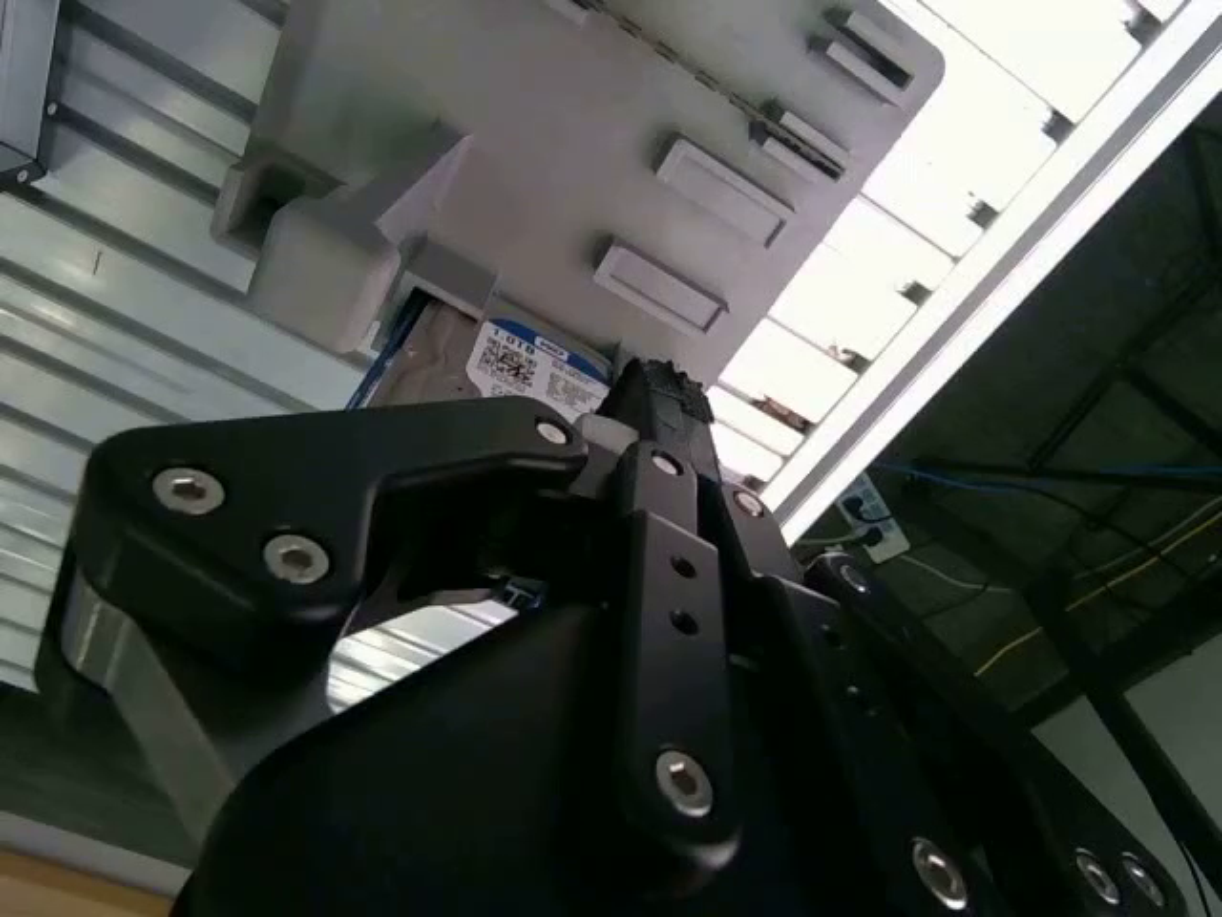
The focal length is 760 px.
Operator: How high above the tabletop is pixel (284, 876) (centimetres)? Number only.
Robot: 29.3
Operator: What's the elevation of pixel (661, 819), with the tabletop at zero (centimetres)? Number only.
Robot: 28.6
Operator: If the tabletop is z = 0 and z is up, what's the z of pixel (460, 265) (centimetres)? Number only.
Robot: 1.7
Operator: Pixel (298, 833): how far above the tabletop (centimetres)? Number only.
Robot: 29.0
